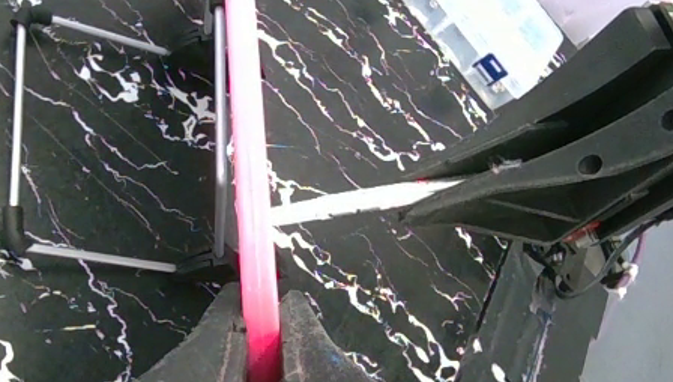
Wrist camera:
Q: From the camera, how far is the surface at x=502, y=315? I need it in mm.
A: 558 mm
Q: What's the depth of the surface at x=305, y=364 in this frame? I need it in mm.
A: 93 mm
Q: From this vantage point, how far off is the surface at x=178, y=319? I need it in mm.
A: 374 mm
